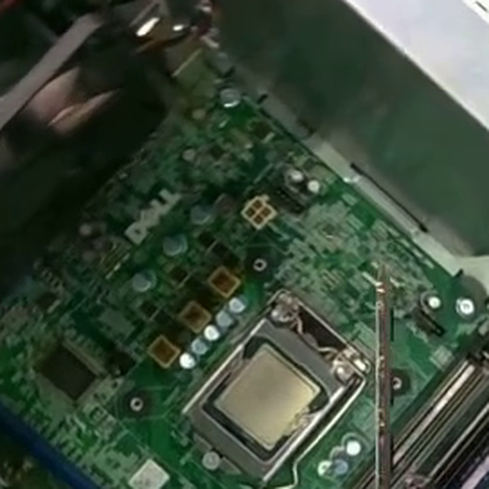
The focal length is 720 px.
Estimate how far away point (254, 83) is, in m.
0.302
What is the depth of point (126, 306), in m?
0.289
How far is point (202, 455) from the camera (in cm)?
28.9
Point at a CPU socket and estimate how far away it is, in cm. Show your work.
Location: (288, 382)
Endpoints: (224, 455), (331, 327)
Apparent size = √((331 − 224)² + (455 − 327)²) = 167 px
Real size ≈ 6.7 cm
Distance from the camera = focal length × real size ÷ apparent size = 720 × 6.7 ÷ 167 = 28.9 cm
